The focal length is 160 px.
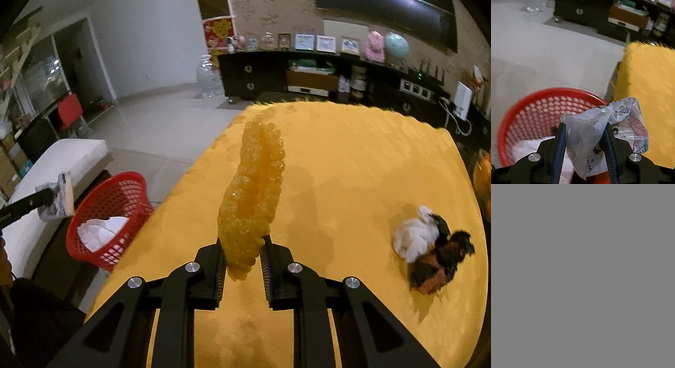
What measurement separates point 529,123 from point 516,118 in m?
0.042

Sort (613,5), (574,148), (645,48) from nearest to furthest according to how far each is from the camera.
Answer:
(574,148) → (645,48) → (613,5)

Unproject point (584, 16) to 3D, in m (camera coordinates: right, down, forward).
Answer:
(0.014, -0.677, 1.313)

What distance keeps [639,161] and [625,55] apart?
44.4 centimetres

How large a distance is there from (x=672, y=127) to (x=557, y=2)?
137.1cm

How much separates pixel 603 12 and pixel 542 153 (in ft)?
4.606

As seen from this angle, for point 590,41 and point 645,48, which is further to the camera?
point 590,41

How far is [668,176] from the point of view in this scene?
0.066m

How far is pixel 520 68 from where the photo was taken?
0.916 m

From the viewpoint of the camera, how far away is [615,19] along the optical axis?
1.308 m

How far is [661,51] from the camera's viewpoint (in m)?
0.538

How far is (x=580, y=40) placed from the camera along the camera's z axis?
126.1 cm

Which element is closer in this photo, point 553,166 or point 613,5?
point 553,166

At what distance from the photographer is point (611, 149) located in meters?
0.088

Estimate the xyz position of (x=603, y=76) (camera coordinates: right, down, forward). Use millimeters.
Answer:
(129, -101, 1005)

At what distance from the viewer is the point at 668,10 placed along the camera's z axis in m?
1.077

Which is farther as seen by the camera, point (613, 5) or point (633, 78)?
point (613, 5)

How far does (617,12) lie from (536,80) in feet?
3.069

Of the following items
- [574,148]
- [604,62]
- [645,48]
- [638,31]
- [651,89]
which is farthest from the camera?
[638,31]

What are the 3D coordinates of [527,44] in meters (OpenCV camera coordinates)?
(-0.418, -0.360, 1.112)

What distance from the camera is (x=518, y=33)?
119.8 cm

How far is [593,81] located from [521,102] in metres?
0.709

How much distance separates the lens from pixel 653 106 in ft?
1.091
